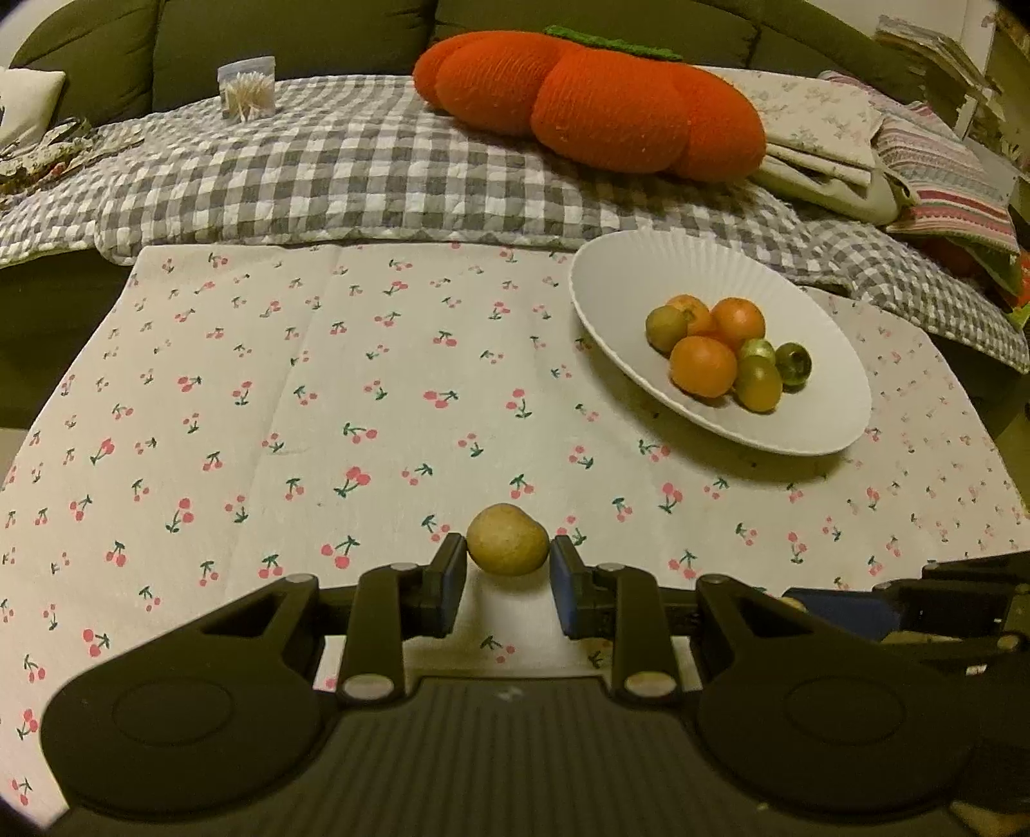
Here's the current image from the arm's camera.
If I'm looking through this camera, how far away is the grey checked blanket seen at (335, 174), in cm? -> 32.8 cm.
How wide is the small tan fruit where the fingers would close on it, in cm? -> 2.7 cm.
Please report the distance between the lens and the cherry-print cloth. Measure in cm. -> 24.4 cm.
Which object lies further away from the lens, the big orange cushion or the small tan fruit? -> The big orange cushion.
